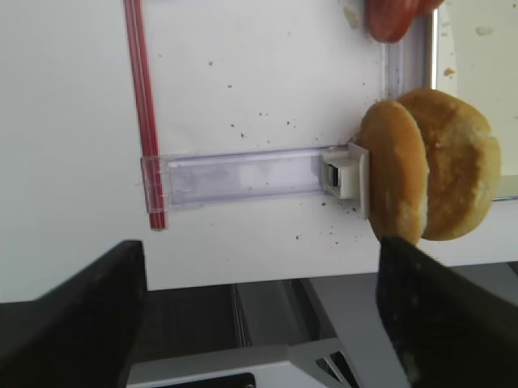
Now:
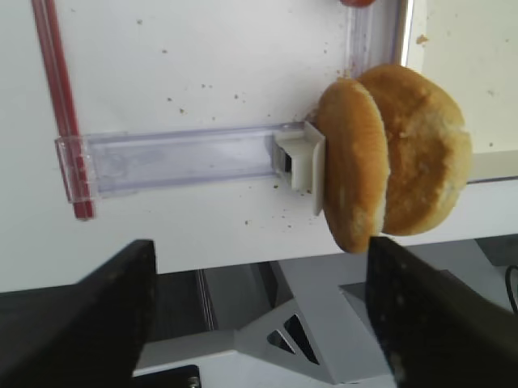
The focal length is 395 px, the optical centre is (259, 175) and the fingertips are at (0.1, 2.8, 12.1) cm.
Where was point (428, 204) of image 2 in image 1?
[466, 204]
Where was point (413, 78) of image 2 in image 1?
[443, 97]
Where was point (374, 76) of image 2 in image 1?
[408, 98]
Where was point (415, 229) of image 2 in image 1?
[457, 231]
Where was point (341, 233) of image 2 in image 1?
[388, 232]
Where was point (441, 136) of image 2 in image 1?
[471, 141]
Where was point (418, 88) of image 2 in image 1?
[447, 104]
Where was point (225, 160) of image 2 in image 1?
[279, 178]
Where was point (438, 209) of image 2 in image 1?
[475, 208]
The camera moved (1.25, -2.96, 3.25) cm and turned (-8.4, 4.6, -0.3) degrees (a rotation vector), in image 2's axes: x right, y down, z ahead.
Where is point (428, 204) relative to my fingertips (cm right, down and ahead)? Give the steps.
Match in image 1: (466, 204)
Lens distortion: small
Corrected for the turn = (466, 204) rotated by (8.4, -4.6, 0.3) degrees = (427, 147)
Shift in y = 147 - 204 = -57 px
Pixels from centre = 147 - 175 = -28 px
Depth = (focal length * move down - pixels from centre * move ahead) / shift = (395 * (-2.96) - (-28) * 3.25) / (-57) = (-1169.2 - (-91)) / (-57) = -1078.2 / (-57) = 18.9 cm
Right of the camera = (x - centre x) * depth / focal length = (428 - 259) * 18.9 / 395 = 8.1 cm
Down from the camera = (y - centre y) * depth / focal length = (204 - 175) * 18.9 / 395 = 1.4 cm
From the fingertips = (right, down, depth) - fingertips = (8.1, 1.4, 18.9) - (0.1, 2.8, 12.1) = (8.0, -1.4, 6.8) cm
Would closing now pinch that exact spot? no
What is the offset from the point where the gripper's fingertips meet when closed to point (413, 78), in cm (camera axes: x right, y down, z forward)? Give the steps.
Match in image 1: (443, 97)
Lens distortion: small
Corrected for the turn = (443, 97) rotated by (8.4, -4.6, 0.3) degrees = (413, 39)
Shift in y = 39 - 78 = -39 px
Pixels from centre = 39 - 175 = -136 px
Depth = (focal length * move down - pixels from centre * move ahead) / shift = (395 * (-2.96) - (-136) * 3.25) / (-39) = (-1169.2 - (-442)) / (-39) = -727.2 / (-39) = 18.6 cm
Right of the camera = (x - centre x) * depth / focal length = (413 - 259) * 18.6 / 395 = 7.3 cm
Down from the camera = (y - centre y) * depth / focal length = (78 - 175) * 18.6 / 395 = -4.6 cm
From the fingertips = (right, down, depth) - fingertips = (7.3, -4.6, 18.6) - (0.1, 2.8, 12.1) = (7.2, -7.4, 6.5) cm
Would closing now pinch that exact spot? no
